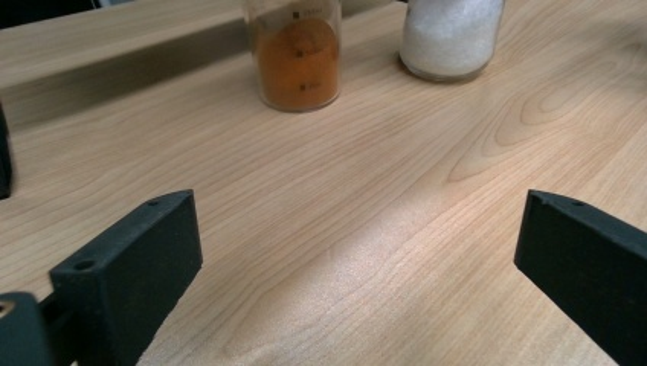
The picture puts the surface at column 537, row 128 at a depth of 16.2 centimeters.
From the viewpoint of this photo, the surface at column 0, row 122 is 17.2 centimeters away.
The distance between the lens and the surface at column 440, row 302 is 9.9 centimeters.
